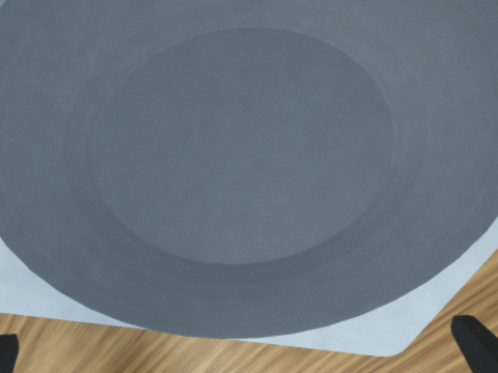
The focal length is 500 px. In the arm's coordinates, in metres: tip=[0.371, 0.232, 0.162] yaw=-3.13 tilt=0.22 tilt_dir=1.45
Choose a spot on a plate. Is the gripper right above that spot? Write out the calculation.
Plate: pixel (243, 151)
Spot straight below the gripper: (218, 121)
Error right in the picture ~ 0.010 m
Error up in the picture ~ -0.015 m
Picture right, in the arm's axes = (cos(yaw), sin(yaw)) = (cos(-3.13), sin(-3.13)) = (-1.000, -0.012)
Picture up, in the arm's axes = (-sin(yaw), cos(yaw)) = (0.012, -1.000)
Move = error right * picture right + error up * picture up = 0.010 * (-1.000, -0.012) + (-0.015) * (0.012, -1.000) = (-0.010, 0.015) m
Goal = tip + move = (0.371, 0.232) + (-0.010, 0.015) = (0.361, 0.247) m
Length of the move = sqrt((-0.010)**2 + 0.015**2) = 0.018 m
Lined up (within 0.02 m)? 0.018 < 0.02, so yes
